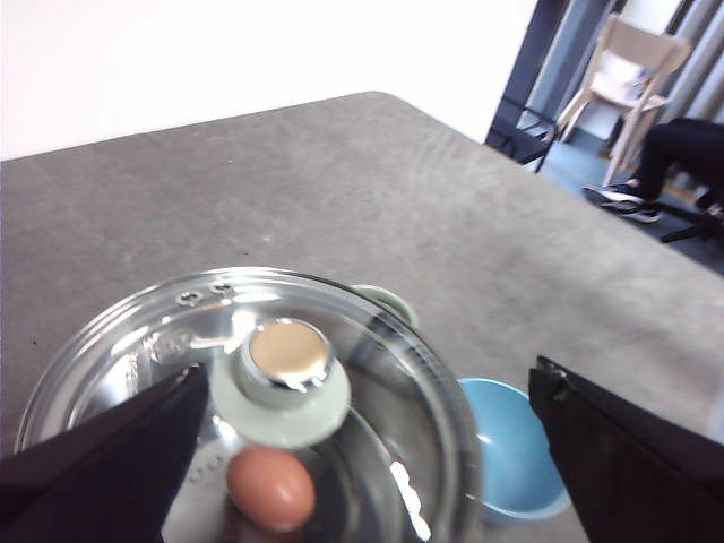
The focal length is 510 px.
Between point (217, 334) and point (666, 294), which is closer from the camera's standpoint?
point (217, 334)

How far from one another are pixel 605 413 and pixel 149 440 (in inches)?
2.86

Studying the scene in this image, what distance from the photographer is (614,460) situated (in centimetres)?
7.9

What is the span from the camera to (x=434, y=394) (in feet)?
1.12

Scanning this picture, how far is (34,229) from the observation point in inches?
21.76

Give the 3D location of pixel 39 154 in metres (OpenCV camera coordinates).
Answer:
(-0.420, -0.149, 0.654)

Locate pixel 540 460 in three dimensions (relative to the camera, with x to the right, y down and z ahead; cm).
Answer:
(3.1, 3.4, 9.3)

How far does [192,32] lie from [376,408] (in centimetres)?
60.7

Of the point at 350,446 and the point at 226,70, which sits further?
the point at 226,70

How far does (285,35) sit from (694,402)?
0.78 m

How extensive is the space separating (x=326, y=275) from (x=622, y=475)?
0.53m

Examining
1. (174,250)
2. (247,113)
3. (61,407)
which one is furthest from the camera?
(247,113)

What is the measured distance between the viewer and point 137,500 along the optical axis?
73 mm

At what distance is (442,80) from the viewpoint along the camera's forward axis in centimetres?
130.4

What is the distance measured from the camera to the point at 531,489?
0.320 ft

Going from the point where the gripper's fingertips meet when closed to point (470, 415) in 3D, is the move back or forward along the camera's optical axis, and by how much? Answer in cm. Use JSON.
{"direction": "forward", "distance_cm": 20.1}

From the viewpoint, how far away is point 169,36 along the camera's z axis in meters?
0.69

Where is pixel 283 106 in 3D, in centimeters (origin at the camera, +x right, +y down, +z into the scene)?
(-15.8, -30.0, 93.4)

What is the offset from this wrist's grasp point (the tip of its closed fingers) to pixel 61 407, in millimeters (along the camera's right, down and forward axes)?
(-165, 42, 151)

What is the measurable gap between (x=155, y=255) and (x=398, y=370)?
0.34 meters

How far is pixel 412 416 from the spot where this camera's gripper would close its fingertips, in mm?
234

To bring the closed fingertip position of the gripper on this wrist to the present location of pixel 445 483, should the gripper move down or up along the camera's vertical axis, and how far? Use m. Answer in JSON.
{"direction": "down", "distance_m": 0.092}

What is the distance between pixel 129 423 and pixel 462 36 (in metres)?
1.34

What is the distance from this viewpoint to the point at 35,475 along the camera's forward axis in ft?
0.19

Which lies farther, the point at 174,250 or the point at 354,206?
the point at 354,206

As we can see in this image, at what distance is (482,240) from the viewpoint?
736 millimetres

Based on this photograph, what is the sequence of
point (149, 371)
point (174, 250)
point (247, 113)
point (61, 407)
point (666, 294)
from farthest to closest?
point (247, 113) > point (666, 294) > point (174, 250) > point (149, 371) > point (61, 407)
